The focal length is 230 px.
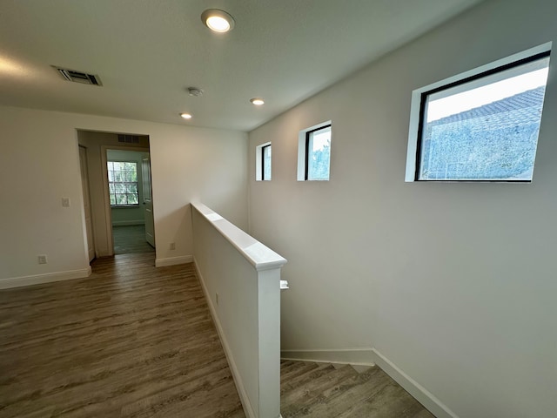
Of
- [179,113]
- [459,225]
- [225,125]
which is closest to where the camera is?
[459,225]

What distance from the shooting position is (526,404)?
112 centimetres

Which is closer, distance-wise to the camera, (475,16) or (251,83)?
(475,16)

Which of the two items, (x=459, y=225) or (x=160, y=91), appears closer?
(x=459, y=225)

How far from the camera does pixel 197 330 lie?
7.54ft

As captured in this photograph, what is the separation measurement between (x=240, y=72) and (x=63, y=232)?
3.58 metres

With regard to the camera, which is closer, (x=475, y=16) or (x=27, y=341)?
(x=475, y=16)

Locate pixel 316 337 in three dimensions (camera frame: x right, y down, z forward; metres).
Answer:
(0.46, 1.56, 2.74)

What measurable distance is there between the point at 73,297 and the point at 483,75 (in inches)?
181

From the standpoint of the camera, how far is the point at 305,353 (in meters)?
2.77

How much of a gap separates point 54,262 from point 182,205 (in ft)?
6.45

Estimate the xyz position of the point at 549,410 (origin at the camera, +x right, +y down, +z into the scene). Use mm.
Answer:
(1258, 935, 1047)

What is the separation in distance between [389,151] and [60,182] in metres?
4.36

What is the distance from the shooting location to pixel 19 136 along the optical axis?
305 centimetres

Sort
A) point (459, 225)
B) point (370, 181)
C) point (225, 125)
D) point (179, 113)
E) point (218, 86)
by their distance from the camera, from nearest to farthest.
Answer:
point (459, 225) → point (370, 181) → point (218, 86) → point (179, 113) → point (225, 125)

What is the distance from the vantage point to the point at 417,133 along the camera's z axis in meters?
1.62

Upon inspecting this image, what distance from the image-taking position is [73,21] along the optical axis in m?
1.35

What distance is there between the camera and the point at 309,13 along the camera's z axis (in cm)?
129

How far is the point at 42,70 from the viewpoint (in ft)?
6.44

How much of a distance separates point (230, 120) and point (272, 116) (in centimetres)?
74

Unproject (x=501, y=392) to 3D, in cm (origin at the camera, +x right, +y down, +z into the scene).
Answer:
(119, 98, 120)

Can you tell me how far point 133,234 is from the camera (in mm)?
6375

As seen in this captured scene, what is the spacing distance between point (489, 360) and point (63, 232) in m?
4.93
